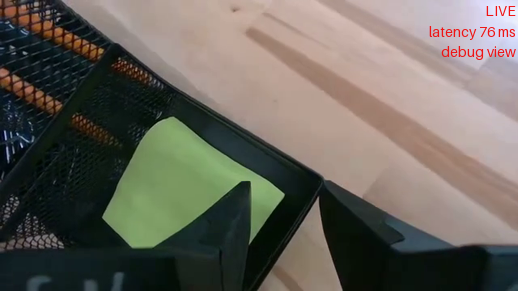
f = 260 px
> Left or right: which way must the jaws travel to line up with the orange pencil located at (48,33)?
Compared with the jaws, the orange pencil located at (48,33) is off to the left.
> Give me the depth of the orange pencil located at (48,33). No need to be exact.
The range from the camera to the orange pencil located at (48,33) is 15 cm.
